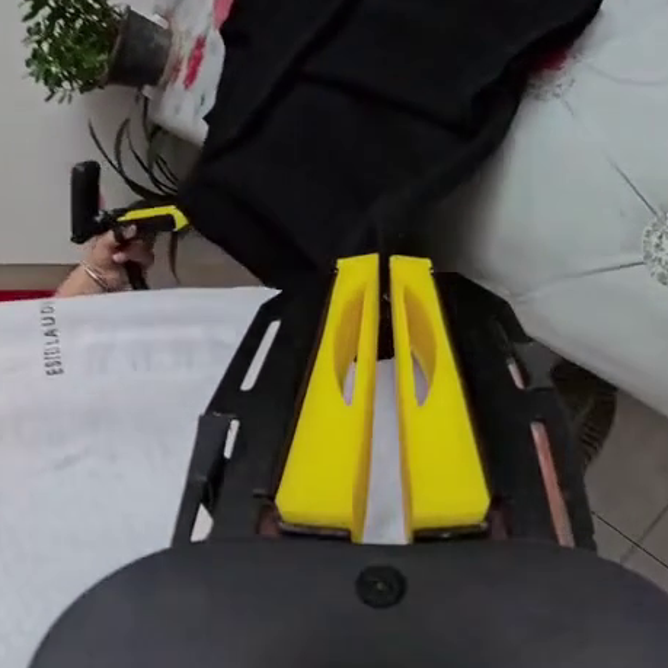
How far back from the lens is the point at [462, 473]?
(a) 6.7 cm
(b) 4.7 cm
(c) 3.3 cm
a
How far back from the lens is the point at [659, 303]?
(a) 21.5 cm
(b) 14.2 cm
b
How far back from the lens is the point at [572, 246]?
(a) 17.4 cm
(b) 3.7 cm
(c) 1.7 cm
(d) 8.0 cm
a
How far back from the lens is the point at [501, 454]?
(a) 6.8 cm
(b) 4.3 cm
a
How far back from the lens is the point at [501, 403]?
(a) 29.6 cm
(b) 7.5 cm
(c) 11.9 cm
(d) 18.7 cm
b
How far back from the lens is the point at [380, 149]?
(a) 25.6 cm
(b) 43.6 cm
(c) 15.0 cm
a
